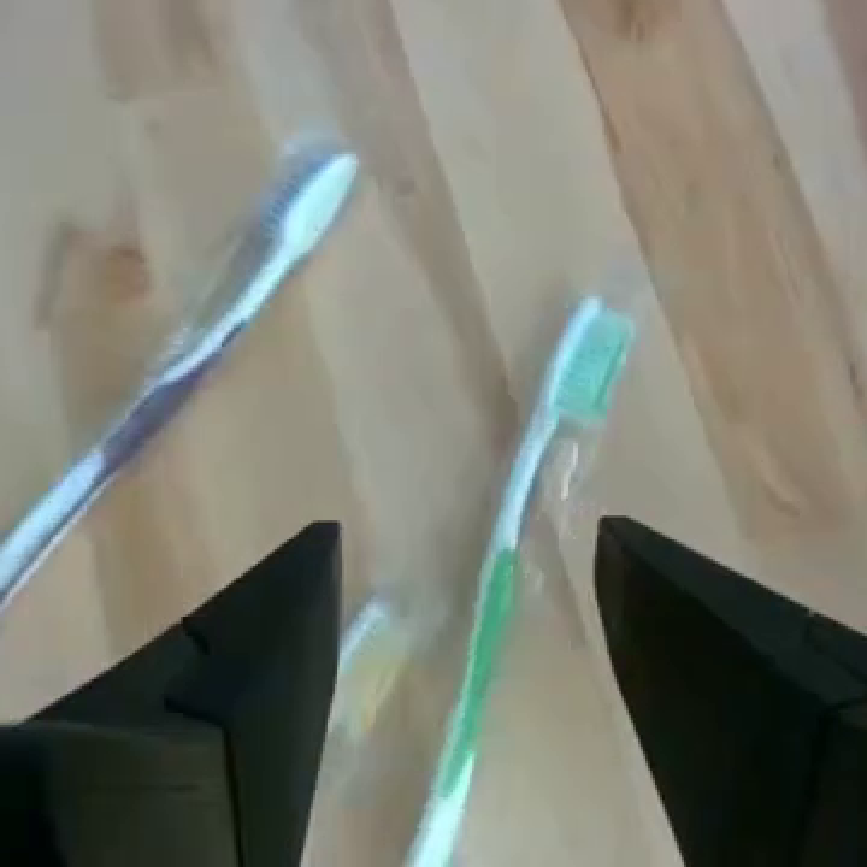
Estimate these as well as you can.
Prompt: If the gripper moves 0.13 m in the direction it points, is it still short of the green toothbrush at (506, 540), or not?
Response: No

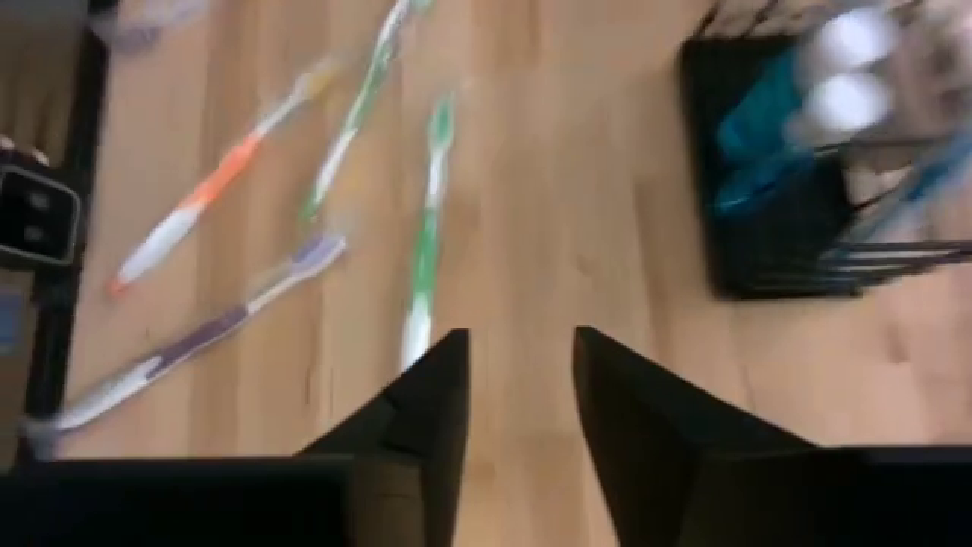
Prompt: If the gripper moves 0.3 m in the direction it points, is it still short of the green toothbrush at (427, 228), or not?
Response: No

